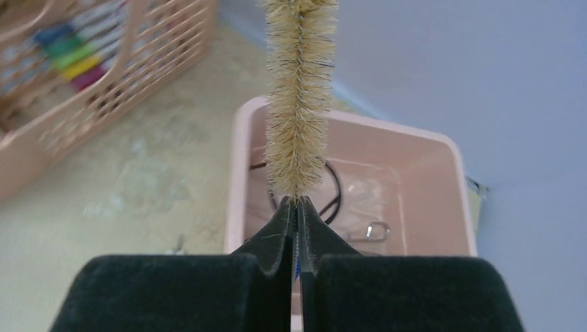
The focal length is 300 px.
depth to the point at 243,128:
11.0 in
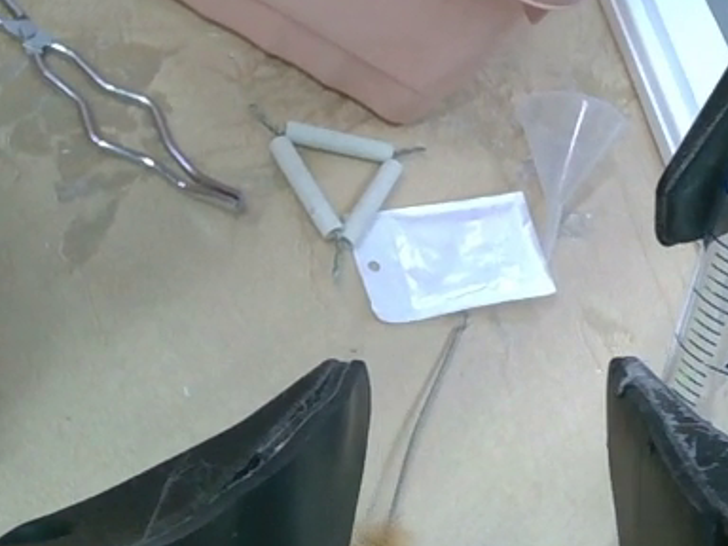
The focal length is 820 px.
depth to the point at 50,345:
13.2 in
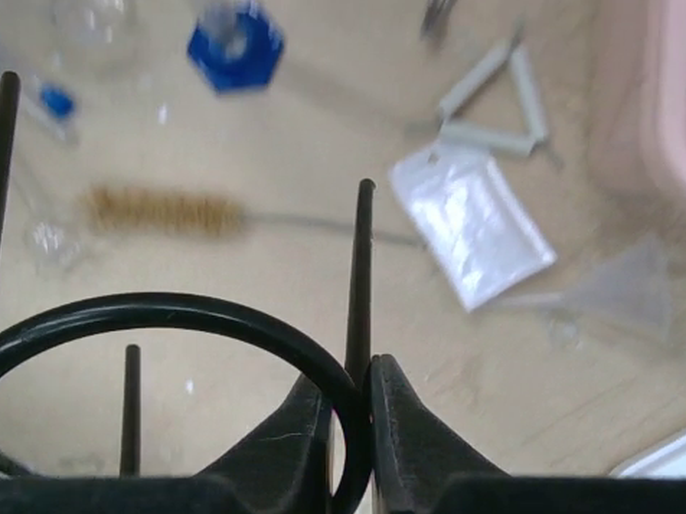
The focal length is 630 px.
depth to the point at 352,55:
15.0 in
